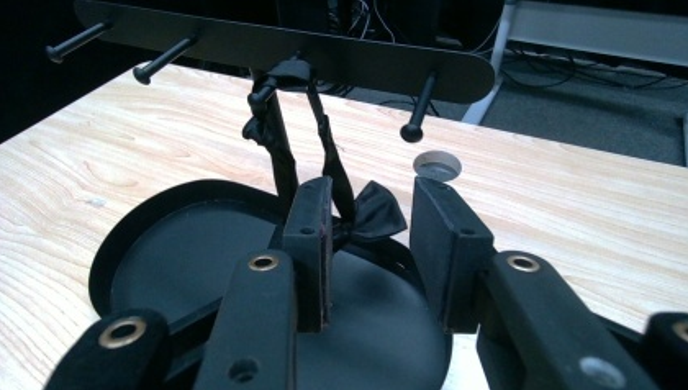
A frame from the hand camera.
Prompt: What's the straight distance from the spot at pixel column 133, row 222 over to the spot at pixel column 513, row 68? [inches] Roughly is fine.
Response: ~73in

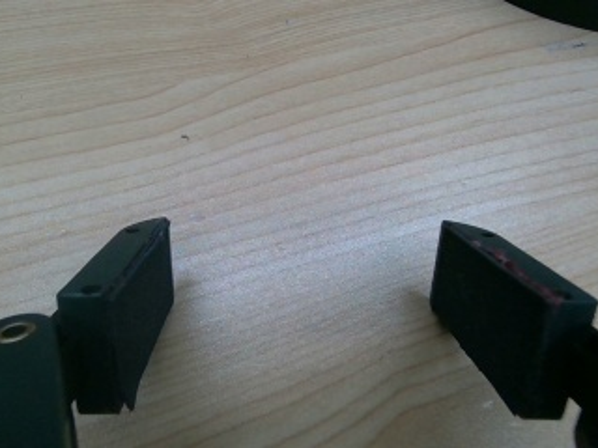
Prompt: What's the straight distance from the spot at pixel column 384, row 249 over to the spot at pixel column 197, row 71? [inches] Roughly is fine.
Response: ~4in

